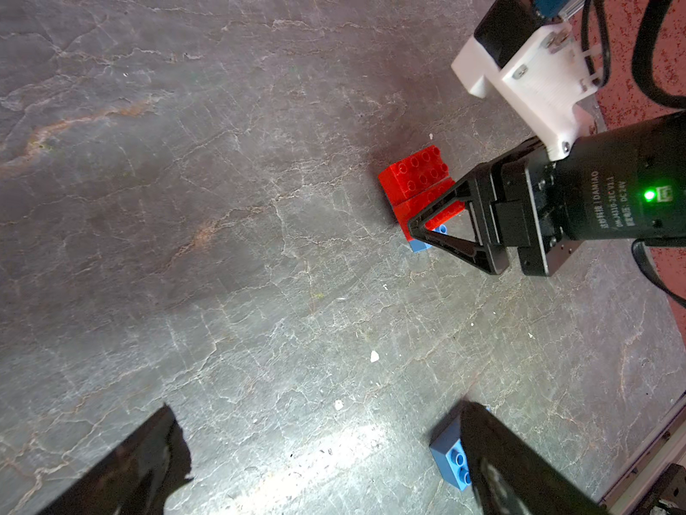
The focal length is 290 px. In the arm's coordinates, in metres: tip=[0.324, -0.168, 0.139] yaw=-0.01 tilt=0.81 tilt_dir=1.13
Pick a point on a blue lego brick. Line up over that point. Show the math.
Blue lego brick: pixel (447, 449)
Spot straight below the gripper: (249, 372)
Error right in the picture ≈ 0.168 m
Error up in the picture ≈ -0.064 m
Picture right, in the arm's axes = (cos(yaw), sin(yaw)) = (cos(-0.01), sin(-0.01)) = (1.000, -0.010)
Picture up, in the arm's axes = (-sin(yaw), cos(yaw)) = (0.010, 1.000)
Move = error right · picture right + error up · picture up = 0.168 · (1.000, -0.010) + (-0.064) · (0.010, 1.000) = (0.167, -0.066) m
New position = tip + move = (0.324, -0.168) + (0.167, -0.066) = (0.491, -0.234) m
Length of the move = √(0.167² + (-0.066)²) = 0.180 m
Lined up to begin with (within 0.02 m)? 0.180 ≥ 0.02, so no
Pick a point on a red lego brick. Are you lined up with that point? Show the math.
Red lego brick: pixel (421, 170)
Spot straight below the gripper: (249, 372)
Error right in the picture ≈ 0.139 m
Error up in the picture ≈ 0.160 m
Picture right, in the arm's axes = (cos(yaw), sin(yaw)) = (cos(-0.01), sin(-0.01)) = (1.000, -0.010)
Picture up, in the arm's axes = (-sin(yaw), cos(yaw)) = (0.010, 1.000)
Move = error right · picture right + error up · picture up = 0.139 · (1.000, -0.010) + 0.160 · (0.010, 1.000) = (0.141, 0.159) m
New position = tip + move = (0.324, -0.168) + (0.141, 0.159) = (0.465, -0.009) m
Length of the move = √(0.141² + 0.159²) = 0.213 m
Lined up (within 0.02 m)? 0.213 ≥ 0.02, so no
